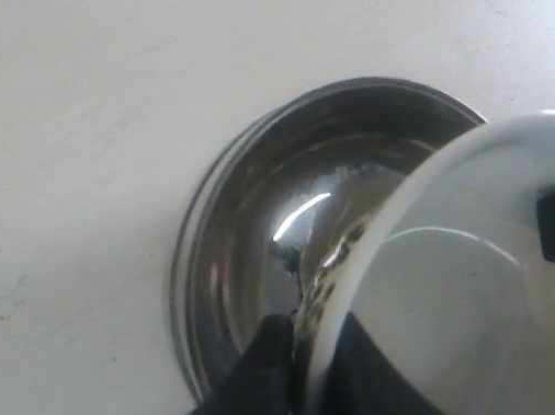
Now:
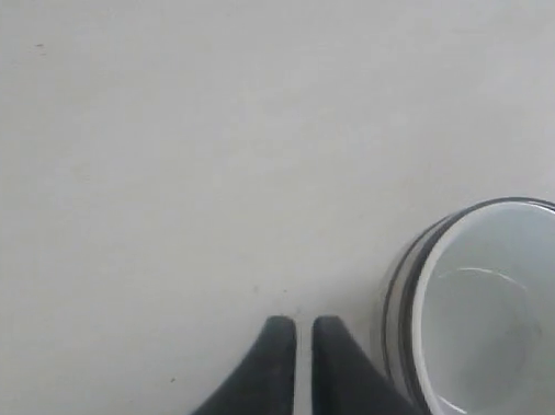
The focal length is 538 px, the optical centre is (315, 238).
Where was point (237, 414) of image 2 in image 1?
on the gripper
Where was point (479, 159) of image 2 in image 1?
[298, 37]
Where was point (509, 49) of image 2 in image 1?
out of view
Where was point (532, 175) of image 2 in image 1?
[370, 61]
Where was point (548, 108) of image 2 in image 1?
out of view
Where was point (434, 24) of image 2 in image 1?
out of view
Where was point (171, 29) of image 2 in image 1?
out of view
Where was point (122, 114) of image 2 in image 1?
out of view
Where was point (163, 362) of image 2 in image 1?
out of view
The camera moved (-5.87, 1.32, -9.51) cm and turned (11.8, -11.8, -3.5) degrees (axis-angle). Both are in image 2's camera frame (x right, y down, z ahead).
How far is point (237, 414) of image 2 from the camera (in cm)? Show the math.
Match in image 1: it moves with the camera, so can't triangulate
Depth ≈ 7.7 cm
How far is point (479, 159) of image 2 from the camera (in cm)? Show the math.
Match in image 1: (298, 37)
Lens distortion: small
With the camera's turn undone = (298, 37) rotated by (-11.8, 11.8, 3.5) degrees = (417, 157)
Shift in x = 417 − 479 = -62 px
Pixels from centre = 417 − 315 = 102 px
Depth = (focal length × move right − pixels from centre × move ahead) / shift = (538 × (-5.87) − 102 × (-9.51)) / (-62) = (-3158.06 − (-970.02)) / (-62) = -2188.04 / (-62) = 35.3 cm
